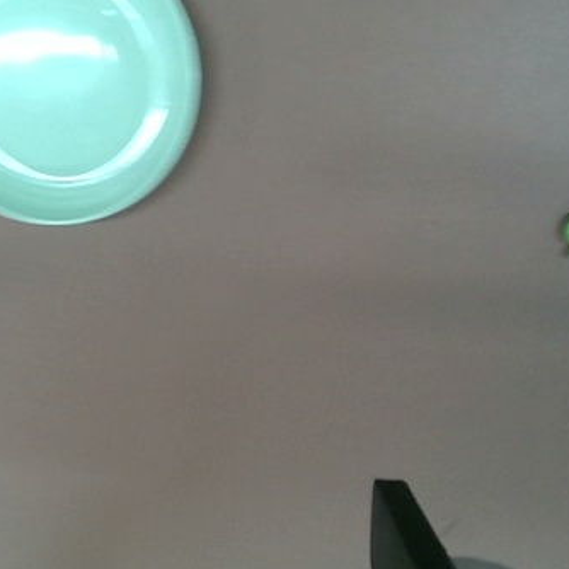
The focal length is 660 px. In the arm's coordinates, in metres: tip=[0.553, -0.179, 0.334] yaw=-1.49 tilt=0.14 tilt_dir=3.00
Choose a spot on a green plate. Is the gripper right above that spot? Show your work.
Green plate: at (48, 63)
Spot straight below the gripper: (218, 247)
Gap right in the image ~ -0.116 m
Gap up in the image ~ 0.135 m
Image right, in the arm's axes = (cos(yaw), sin(yaw)) = (cos(-1.49), sin(-1.49)) = (0.081, -0.997)
Image up, in the arm's axes = (-sin(yaw), cos(yaw)) = (0.997, 0.081)
Move = gap right * image right + gap up * image up = -0.116 * (0.081, -0.997) + 0.135 * (0.997, 0.081) = (0.125, 0.127) m
Target = tip + move = (0.553, -0.179) + (0.125, 0.127) = (0.678, -0.052) m
Length of the move = sqrt(0.125**2 + 0.127**2) = 0.178 m
Lined up (within 0.02 m)? 0.178 >= 0.02, so no
